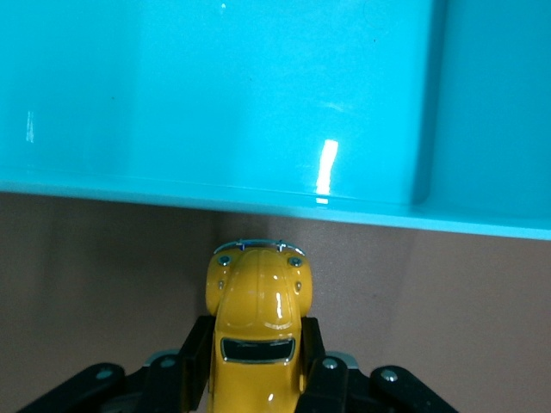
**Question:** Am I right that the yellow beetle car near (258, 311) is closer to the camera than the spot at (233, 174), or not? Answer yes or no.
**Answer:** Yes.

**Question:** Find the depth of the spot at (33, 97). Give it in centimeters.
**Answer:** I'd estimate 19.3 centimeters.

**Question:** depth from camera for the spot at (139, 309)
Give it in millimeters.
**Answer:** Depth: 209 millimeters.

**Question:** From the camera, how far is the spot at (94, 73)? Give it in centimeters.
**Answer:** That's 19.7 centimeters.

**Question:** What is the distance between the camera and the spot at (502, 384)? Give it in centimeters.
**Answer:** The camera is 23.7 centimeters from the spot at (502, 384).

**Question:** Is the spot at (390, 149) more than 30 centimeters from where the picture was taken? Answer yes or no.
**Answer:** No.

